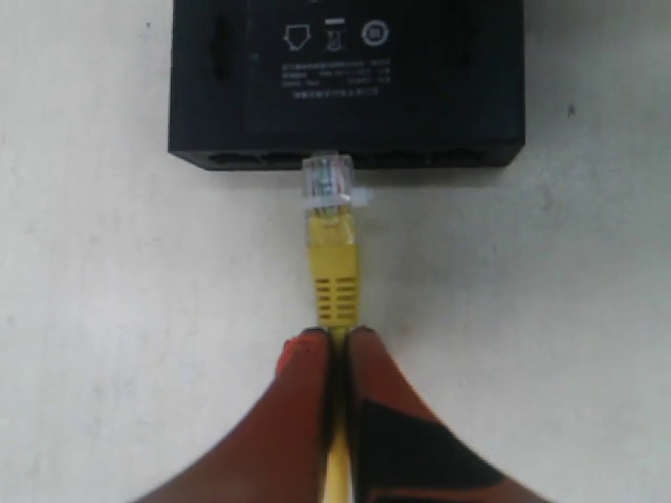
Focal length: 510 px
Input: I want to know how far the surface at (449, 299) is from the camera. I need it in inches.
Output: 5.1 inches
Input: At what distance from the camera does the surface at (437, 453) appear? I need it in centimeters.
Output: 7.0 centimeters
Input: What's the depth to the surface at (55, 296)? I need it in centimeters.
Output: 14.9 centimeters
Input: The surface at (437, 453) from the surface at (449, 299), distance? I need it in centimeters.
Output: 6.4 centimeters
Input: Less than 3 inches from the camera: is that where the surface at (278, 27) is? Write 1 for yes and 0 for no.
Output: 0
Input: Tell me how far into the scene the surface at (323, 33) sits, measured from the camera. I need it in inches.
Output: 4.5 inches
